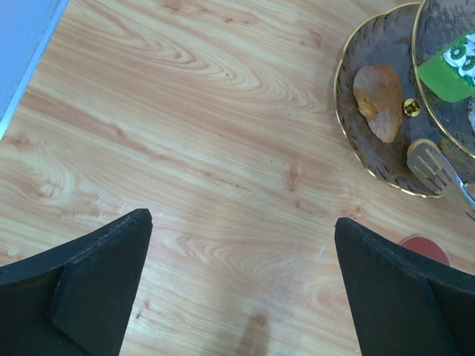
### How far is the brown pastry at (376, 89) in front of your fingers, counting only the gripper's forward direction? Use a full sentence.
The forward offset of the brown pastry at (376, 89) from the gripper's fingertips along the tool axis is 25.7 cm.

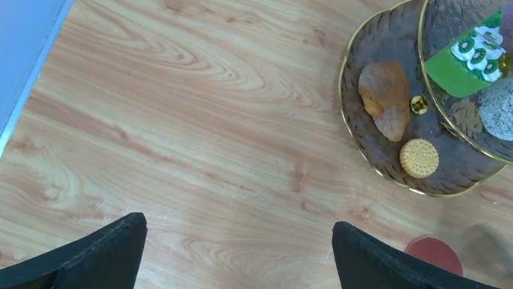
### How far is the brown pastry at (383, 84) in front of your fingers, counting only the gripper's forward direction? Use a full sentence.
The forward offset of the brown pastry at (383, 84) from the gripper's fingertips along the tool axis is 25.7 cm.

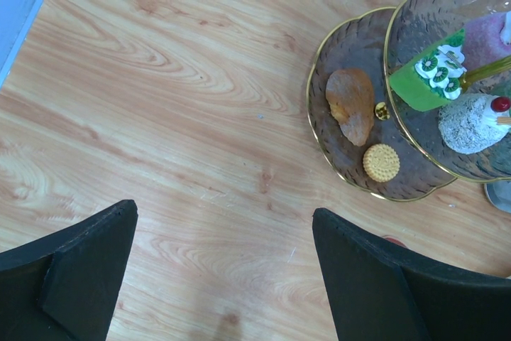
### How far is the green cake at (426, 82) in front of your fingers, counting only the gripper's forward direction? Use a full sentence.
The forward offset of the green cake at (426, 82) from the gripper's fingertips along the tool axis is 14.2 cm.

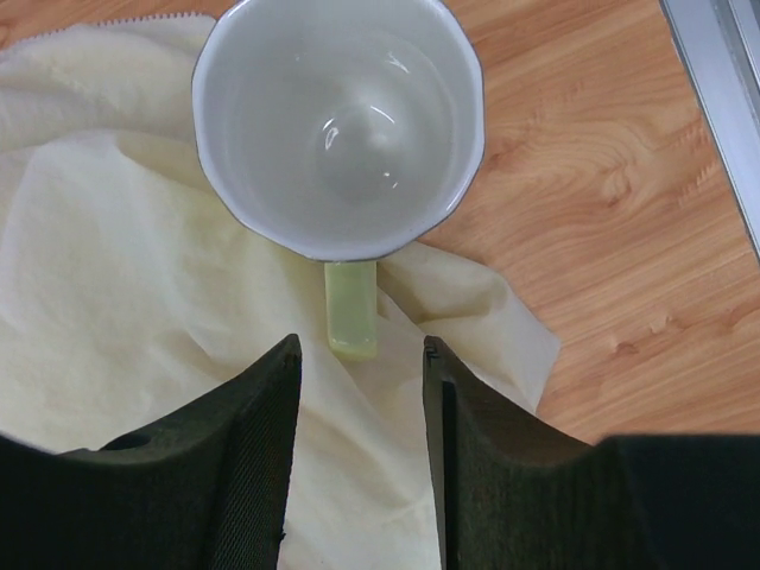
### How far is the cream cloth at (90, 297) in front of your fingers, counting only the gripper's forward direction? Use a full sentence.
The forward offset of the cream cloth at (90, 297) from the gripper's fingertips along the tool axis is 3.1 cm.

